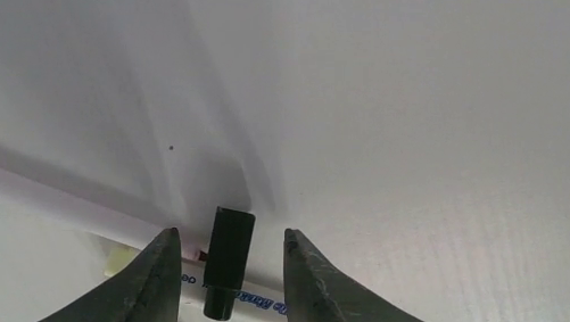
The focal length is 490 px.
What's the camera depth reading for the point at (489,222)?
~16.2 centimetres
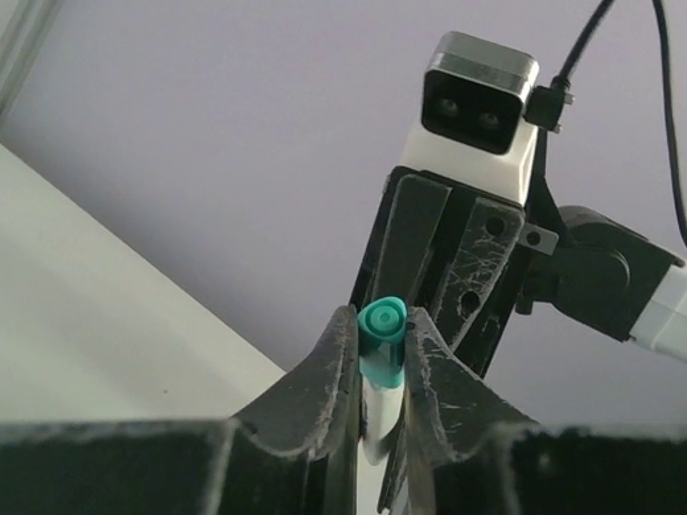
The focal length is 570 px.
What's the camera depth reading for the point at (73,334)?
~54.0 centimetres
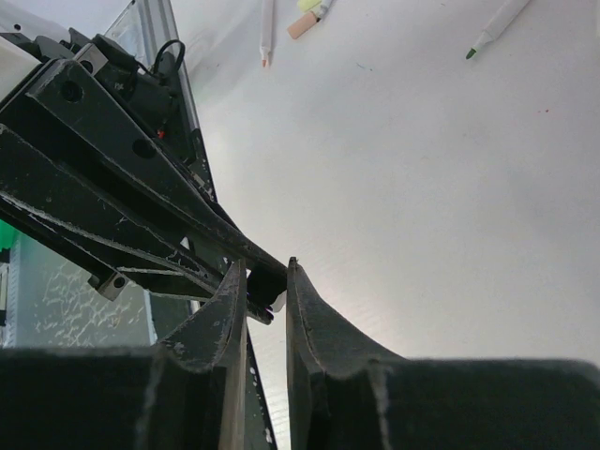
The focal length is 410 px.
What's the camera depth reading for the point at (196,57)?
~51.6 centimetres
